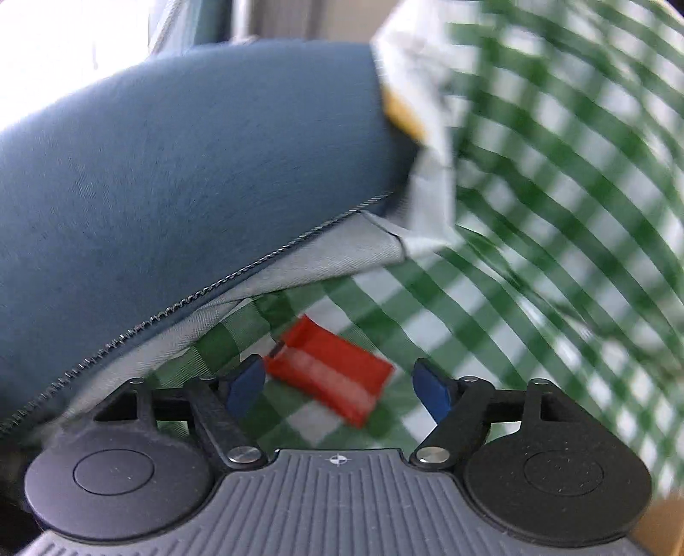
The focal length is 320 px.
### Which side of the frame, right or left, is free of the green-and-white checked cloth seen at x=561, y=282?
Left

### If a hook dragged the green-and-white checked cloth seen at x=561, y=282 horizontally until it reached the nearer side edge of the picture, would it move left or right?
Right

